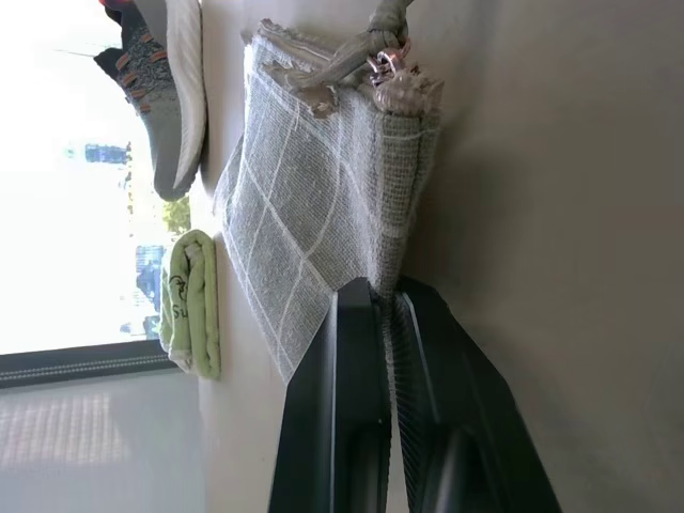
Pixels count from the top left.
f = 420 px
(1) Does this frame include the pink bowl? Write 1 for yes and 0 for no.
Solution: 0
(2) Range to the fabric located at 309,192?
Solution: 13.9 cm
